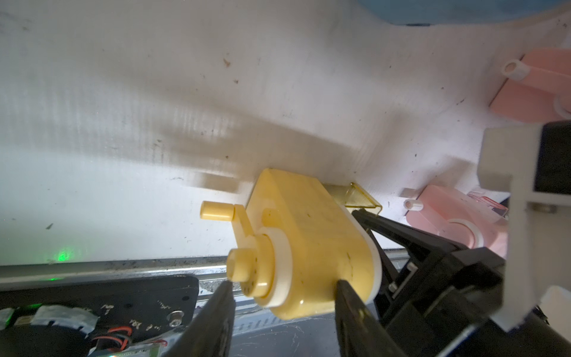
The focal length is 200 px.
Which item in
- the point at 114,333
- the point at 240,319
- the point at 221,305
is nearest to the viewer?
the point at 221,305

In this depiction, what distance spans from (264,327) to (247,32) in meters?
0.30

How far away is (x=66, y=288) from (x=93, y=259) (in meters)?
0.02

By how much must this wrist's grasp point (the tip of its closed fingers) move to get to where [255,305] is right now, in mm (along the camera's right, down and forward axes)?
(-33, 87, 136)

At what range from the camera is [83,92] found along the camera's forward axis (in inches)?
3.58

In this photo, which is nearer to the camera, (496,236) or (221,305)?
(221,305)

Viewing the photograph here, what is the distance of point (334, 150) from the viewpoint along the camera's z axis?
15.9cm

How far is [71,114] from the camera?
93 mm

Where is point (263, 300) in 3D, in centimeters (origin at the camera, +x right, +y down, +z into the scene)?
(-1.0, 5.2, 9.0)

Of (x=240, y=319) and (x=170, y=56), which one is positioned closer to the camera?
(x=170, y=56)

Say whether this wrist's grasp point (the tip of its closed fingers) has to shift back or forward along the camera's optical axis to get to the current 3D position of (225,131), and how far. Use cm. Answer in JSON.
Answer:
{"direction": "forward", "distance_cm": 2.7}

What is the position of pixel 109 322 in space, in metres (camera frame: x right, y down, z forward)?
(-0.133, 0.103, 0.150)

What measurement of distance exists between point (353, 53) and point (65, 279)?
0.23 metres

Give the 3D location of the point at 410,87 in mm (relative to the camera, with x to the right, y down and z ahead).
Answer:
(98, -65, 154)

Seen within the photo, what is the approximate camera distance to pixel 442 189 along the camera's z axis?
0.751ft

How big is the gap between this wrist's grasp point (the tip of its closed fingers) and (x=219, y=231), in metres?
0.09

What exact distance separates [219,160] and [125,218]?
0.229 ft

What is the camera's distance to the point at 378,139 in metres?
0.17

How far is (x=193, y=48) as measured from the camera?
0.10 m

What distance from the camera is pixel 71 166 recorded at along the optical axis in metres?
0.10

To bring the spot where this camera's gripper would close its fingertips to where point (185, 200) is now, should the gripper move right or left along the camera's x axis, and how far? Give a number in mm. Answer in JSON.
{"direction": "left", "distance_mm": 68}

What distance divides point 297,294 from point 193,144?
0.10 metres

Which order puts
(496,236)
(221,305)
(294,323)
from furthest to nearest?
1. (294,323)
2. (496,236)
3. (221,305)

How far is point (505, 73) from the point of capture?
0.16m

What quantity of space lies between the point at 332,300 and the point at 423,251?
83mm

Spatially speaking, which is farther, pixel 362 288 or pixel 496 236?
pixel 496 236

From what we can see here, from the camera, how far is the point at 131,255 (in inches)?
5.68
